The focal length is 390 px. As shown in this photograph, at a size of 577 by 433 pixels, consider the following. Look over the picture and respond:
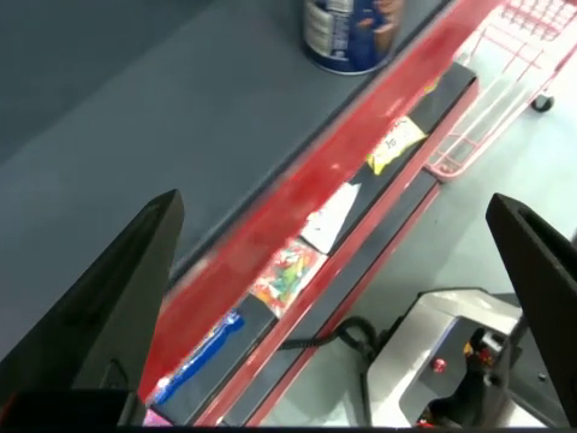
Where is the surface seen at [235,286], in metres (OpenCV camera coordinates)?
(-0.032, 0.043, 0.238)

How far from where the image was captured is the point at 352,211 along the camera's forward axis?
66.2 centimetres

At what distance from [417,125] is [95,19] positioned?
0.581m

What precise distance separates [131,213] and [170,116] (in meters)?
0.071

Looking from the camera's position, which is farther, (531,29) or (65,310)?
(531,29)

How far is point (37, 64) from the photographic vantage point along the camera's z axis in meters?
0.284

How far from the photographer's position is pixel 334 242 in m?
0.642

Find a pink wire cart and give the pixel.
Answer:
(501,83)

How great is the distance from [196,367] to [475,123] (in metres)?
1.177

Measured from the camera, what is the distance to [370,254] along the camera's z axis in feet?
3.425

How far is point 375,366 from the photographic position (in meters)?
0.855

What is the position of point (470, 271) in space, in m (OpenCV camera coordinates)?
(0.546, 0.165, 1.144)

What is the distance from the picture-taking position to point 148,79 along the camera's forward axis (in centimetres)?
27.3

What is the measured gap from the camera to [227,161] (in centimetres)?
24.2

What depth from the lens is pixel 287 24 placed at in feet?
0.945

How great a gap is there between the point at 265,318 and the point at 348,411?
54.5 cm

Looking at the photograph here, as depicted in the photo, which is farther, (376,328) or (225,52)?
(376,328)

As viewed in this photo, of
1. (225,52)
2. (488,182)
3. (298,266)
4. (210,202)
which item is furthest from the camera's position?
(488,182)
